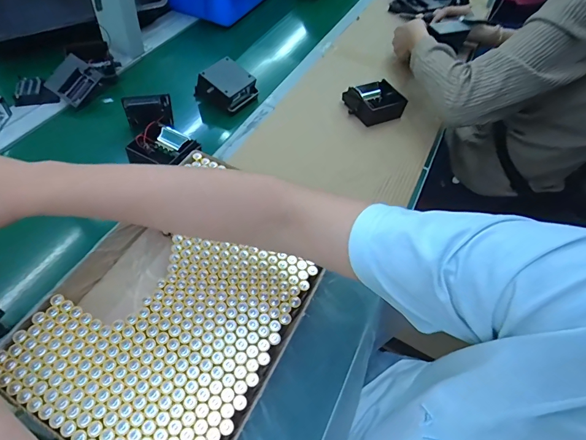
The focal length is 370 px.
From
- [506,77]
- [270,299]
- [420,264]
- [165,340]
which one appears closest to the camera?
[420,264]

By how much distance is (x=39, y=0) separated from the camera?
853 millimetres

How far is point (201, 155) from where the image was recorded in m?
0.54

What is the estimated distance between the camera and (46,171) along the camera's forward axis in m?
0.33

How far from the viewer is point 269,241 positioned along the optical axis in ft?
1.19

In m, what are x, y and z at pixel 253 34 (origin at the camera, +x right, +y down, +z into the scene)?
(-0.104, -0.475, 0.940)

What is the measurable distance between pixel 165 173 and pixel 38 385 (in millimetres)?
242

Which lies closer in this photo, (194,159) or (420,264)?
(420,264)

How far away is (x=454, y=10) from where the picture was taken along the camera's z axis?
87.8 centimetres

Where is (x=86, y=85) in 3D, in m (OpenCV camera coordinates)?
(-0.391, -0.253, 0.661)

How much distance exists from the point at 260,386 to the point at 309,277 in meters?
0.14

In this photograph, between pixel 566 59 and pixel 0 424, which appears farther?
pixel 566 59

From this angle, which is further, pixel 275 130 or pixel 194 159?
pixel 275 130

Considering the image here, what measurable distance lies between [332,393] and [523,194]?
0.73m

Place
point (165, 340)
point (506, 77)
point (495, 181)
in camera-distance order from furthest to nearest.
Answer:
point (495, 181) → point (506, 77) → point (165, 340)

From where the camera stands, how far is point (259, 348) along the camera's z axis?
397 millimetres

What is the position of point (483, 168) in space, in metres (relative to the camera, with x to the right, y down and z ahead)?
(0.423, -0.115, 0.873)

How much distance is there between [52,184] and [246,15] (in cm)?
80.9

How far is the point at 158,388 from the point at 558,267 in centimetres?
34.8

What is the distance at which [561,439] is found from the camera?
8.52 inches

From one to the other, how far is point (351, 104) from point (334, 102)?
4.6 cm

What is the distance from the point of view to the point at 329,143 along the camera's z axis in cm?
76.6

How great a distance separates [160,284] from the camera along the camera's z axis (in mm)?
420
